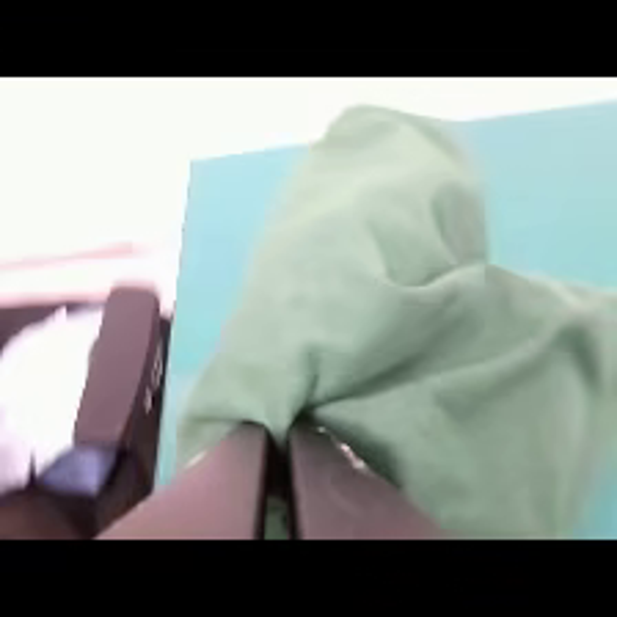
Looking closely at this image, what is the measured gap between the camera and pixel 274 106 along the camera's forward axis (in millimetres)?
934
